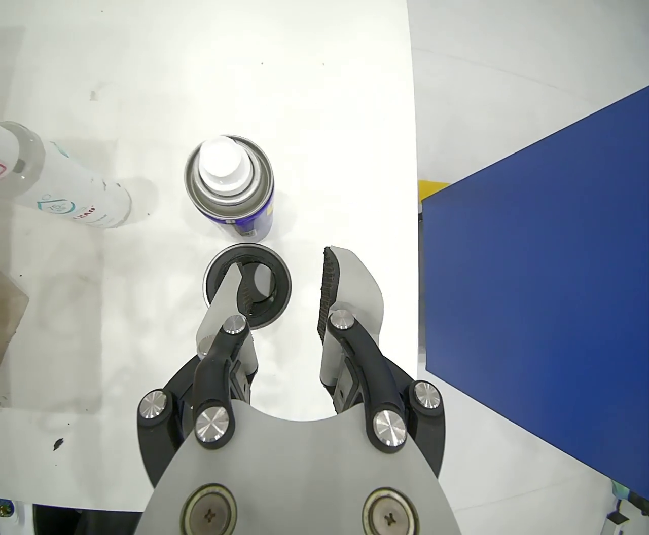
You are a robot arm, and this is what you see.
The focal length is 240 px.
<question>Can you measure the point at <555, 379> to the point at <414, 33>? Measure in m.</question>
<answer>1.343m.</answer>
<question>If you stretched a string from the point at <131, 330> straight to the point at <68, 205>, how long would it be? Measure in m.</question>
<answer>0.102m.</answer>
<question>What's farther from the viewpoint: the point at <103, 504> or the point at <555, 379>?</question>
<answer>The point at <555, 379>.</answer>
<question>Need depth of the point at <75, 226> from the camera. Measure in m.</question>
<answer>0.198m.</answer>
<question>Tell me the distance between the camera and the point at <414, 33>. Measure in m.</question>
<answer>0.990m.</answer>
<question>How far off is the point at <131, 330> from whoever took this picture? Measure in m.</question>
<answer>0.200m.</answer>
